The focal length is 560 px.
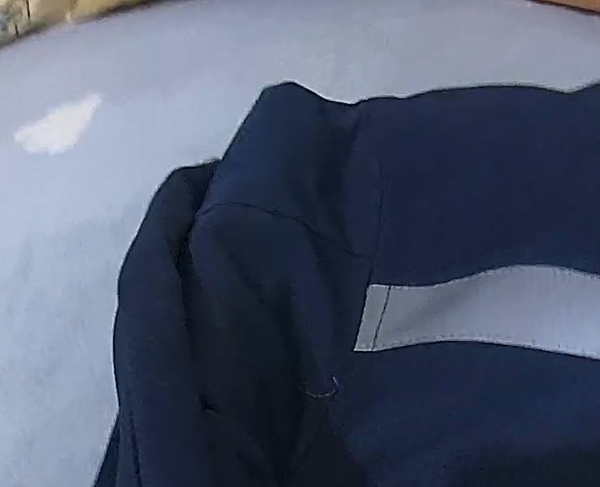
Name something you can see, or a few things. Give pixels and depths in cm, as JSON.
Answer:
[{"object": "navy garment", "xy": [535, 459], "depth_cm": 16.5}]

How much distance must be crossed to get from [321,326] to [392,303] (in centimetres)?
4.8

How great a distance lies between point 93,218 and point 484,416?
0.241m

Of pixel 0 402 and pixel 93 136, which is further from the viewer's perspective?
pixel 93 136

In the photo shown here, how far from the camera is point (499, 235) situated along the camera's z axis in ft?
0.766

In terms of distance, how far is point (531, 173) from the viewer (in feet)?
0.765

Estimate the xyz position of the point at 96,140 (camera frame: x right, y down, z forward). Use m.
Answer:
(-0.143, -0.080, 0.389)

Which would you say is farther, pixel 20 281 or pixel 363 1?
pixel 363 1

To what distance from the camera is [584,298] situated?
0.721 feet

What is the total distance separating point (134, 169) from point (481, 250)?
8.69 inches

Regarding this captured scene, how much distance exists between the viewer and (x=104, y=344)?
0.245 m

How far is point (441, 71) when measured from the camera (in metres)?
0.408

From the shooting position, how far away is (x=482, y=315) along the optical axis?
0.218 meters

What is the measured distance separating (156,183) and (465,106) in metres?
0.184

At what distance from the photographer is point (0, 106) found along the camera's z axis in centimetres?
48.4

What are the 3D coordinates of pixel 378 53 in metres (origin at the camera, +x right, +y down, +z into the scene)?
(0.067, -0.157, 0.438)

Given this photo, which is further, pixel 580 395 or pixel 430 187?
pixel 430 187

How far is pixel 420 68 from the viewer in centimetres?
41.2
